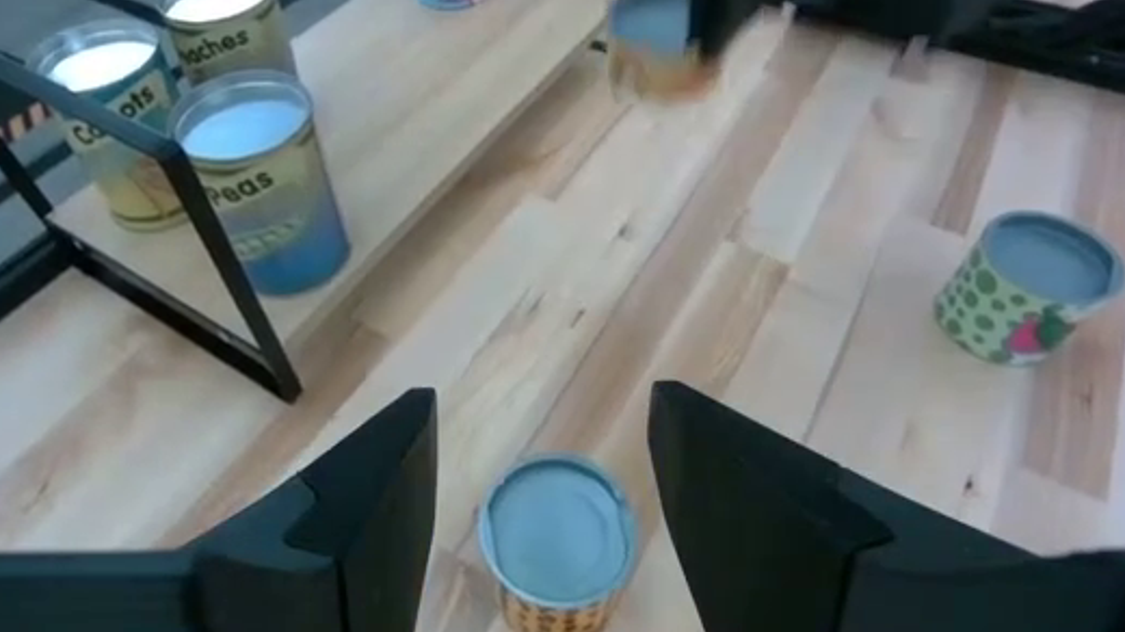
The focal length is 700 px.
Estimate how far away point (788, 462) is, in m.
0.077
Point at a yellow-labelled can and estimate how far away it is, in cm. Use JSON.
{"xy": [559, 544], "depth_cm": 28.9}
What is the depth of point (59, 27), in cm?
239.4
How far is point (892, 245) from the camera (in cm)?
45.0
